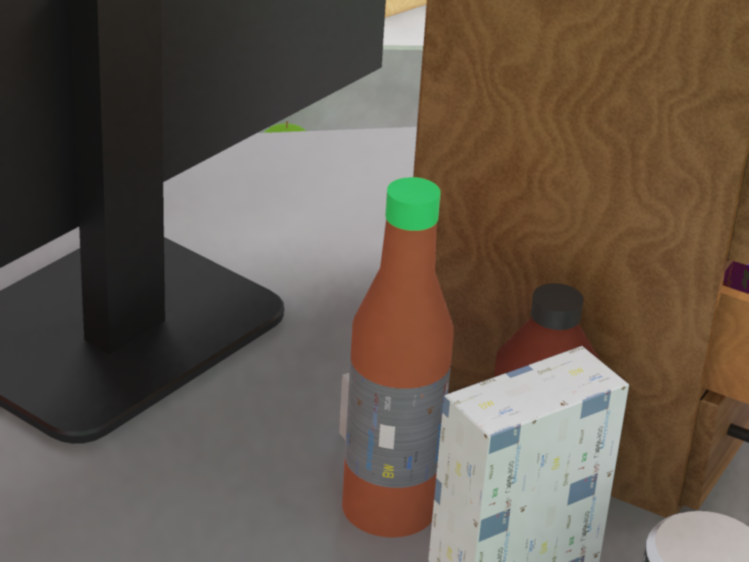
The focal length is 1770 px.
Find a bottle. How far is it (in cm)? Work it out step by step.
Location: (399, 373)
Opposite edges: (351, 352), (451, 361)
Size in pixels = √((451 − 351)² + (361 − 352)²) = 100 px
Physical size ≈ 5.9 cm
Distance = focal length × physical size / size in pixels = 1770 × 5.9 / 100 = 104.4 cm
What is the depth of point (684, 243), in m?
1.02
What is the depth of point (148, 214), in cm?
119.6
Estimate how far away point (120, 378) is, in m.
1.20
